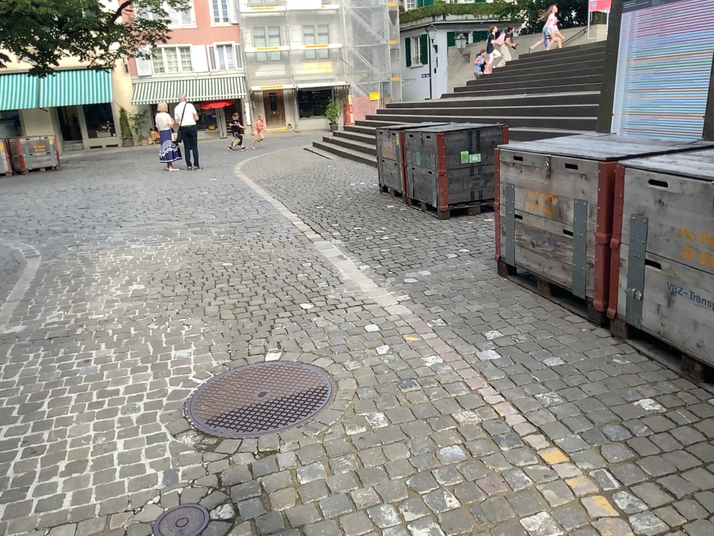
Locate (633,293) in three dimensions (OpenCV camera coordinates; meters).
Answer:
(1.42, 0.13, 3.06)

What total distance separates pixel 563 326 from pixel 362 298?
1392mm

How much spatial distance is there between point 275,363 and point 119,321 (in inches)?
53.8

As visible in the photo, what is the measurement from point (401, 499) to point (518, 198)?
2485mm

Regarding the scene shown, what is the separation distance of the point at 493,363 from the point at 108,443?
1.87 metres

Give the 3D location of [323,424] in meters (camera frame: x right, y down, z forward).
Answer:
(-0.15, 0.69, 2.62)

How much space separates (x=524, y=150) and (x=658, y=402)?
1.89 metres

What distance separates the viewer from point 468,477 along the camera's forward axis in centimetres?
219

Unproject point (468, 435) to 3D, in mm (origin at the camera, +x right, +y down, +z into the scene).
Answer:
(460, 692, 2449)

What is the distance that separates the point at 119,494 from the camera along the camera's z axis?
222 cm

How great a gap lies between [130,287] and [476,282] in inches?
105

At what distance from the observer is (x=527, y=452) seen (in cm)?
232

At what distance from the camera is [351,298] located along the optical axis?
420 centimetres

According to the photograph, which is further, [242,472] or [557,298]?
[557,298]

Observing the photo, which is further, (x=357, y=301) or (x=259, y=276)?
(x=259, y=276)

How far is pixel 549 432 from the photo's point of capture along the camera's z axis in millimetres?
2430

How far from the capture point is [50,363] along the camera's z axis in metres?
3.36

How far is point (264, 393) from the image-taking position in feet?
9.58

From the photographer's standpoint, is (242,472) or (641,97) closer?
(242,472)

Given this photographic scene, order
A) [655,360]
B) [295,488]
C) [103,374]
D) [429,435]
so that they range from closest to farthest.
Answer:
[295,488]
[429,435]
[655,360]
[103,374]

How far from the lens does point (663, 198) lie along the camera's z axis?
2742 mm

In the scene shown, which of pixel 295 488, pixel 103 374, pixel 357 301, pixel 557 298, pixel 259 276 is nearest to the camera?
pixel 295 488

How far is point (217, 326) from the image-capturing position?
380cm
